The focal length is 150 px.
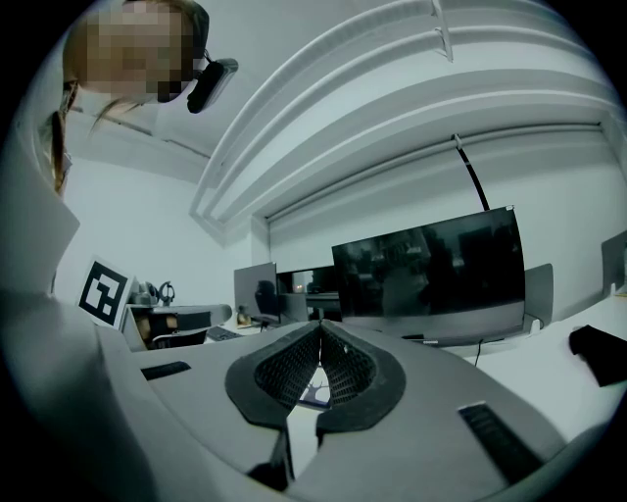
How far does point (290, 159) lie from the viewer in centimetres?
102.1

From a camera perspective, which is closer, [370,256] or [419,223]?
[370,256]

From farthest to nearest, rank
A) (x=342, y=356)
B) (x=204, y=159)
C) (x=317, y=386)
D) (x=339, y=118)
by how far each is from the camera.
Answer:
(x=204, y=159) → (x=339, y=118) → (x=317, y=386) → (x=342, y=356)

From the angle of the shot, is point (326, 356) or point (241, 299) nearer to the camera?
point (326, 356)

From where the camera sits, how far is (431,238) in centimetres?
36.5

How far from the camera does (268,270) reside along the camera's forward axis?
86.2cm

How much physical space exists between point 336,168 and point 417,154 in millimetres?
527

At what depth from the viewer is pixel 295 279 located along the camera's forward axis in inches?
52.75

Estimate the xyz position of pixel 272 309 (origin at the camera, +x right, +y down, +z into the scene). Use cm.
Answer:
(-27.3, 35.7, 81.8)

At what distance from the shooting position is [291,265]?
1299 millimetres

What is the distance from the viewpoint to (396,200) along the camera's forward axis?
81.9cm

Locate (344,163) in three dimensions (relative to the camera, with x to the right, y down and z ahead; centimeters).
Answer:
(16.4, -55.5, 86.9)

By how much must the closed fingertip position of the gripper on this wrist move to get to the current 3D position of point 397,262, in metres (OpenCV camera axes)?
(0.248, -0.012, 0.316)

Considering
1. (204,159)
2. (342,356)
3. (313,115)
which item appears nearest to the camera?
(342,356)

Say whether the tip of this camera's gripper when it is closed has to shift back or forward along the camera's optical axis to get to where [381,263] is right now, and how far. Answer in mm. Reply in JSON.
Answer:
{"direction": "forward", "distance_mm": 344}

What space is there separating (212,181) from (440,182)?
275.1cm

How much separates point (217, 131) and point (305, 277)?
2.503 m

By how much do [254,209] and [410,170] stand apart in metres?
1.384

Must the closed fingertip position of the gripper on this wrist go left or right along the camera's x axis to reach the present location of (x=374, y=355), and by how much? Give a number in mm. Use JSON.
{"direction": "right", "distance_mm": 33}

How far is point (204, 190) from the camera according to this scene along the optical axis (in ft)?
3.921

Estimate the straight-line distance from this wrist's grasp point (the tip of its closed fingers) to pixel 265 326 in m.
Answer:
1.096

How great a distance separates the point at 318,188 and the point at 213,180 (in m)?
1.937

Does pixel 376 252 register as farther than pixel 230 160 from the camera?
No

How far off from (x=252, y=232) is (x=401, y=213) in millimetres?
1305

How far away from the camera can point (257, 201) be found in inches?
54.34

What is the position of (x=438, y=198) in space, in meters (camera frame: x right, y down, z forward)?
(0.668, -0.283, 0.671)

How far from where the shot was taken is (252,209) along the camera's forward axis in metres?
1.421
